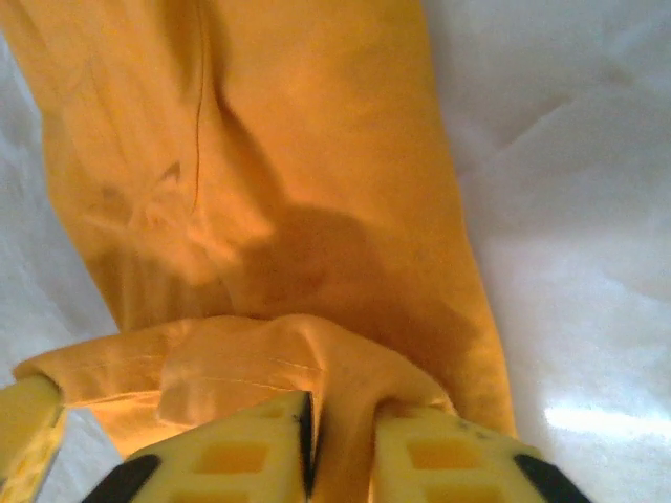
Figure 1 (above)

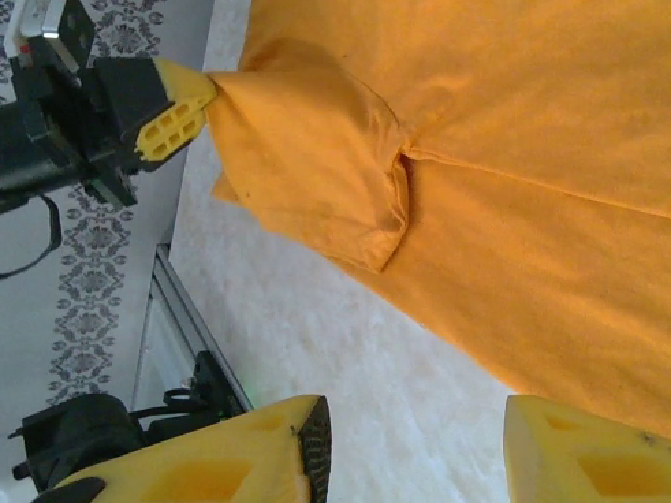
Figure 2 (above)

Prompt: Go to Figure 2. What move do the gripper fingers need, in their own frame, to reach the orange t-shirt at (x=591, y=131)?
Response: Right 6.9 cm; up 1.2 cm; forward 13.4 cm

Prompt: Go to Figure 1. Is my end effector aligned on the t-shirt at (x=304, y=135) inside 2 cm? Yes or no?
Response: No

